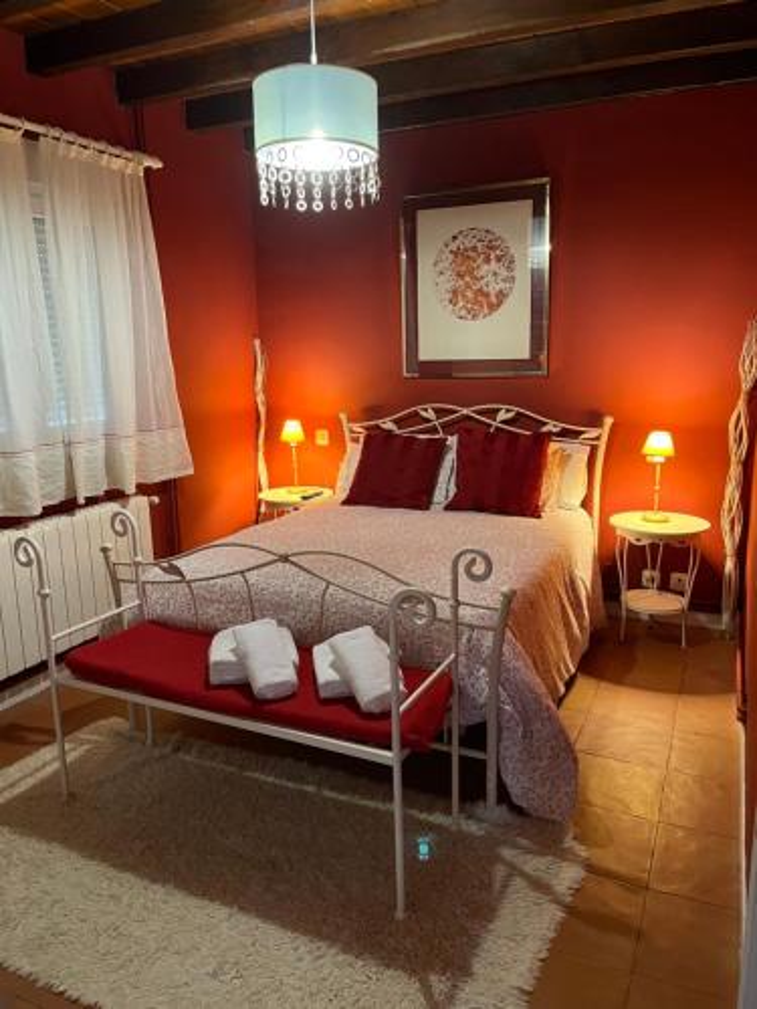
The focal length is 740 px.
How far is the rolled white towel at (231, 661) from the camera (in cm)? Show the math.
Edge pixels: (207, 659), (297, 651)
Real size ≈ 27.0 cm
Size in pixels = √((297 - 207)² + (659 - 651)²) = 90 px
Depth = focal length × real size / size in pixels = 740 × 27.0 / 90 = 222.0 cm
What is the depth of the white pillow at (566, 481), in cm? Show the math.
Edge pixels: (569, 443), (563, 509)
Real size ≈ 34.4 cm
Size in pixels = √((569 - 563)² + (509 - 443)²) = 66 px
Depth = focal length × real size / size in pixels = 740 × 34.4 / 66 = 385.7 cm
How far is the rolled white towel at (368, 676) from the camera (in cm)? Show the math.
Edge pixels: (347, 631), (389, 712)
Real size ≈ 25.6 cm
Size in pixels = √((389 - 347)² + (712 - 631)²) = 91 px
Depth = focal length × real size / size in pixels = 740 × 25.6 / 91 = 208.2 cm
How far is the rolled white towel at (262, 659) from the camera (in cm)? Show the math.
Edge pixels: (266, 618), (266, 700)
Real size ≈ 24.2 cm
Size in pixels = 700 - 618 = 82 px
Depth = focal length × real size / size in pixels = 740 × 24.2 / 82 = 218.4 cm
